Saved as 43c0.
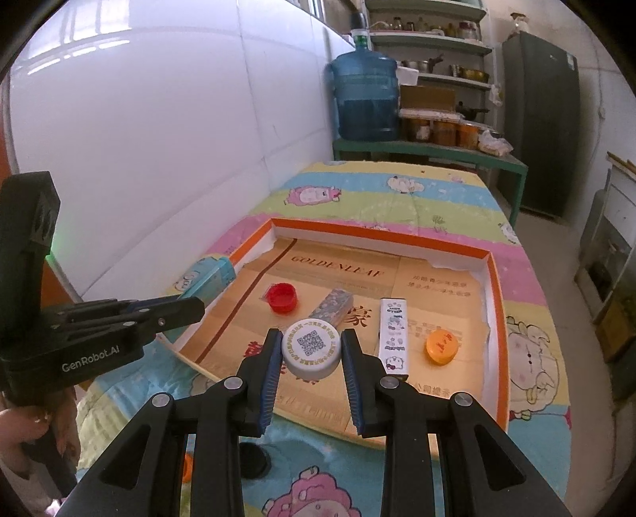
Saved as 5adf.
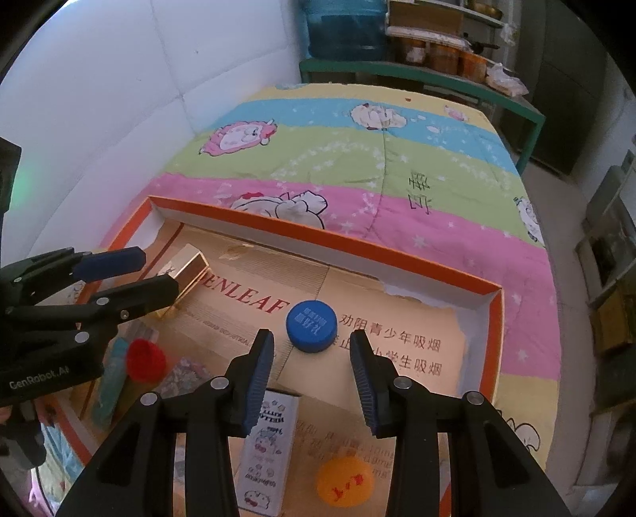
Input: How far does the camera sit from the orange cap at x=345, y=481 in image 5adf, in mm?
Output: It's about 88 mm away.
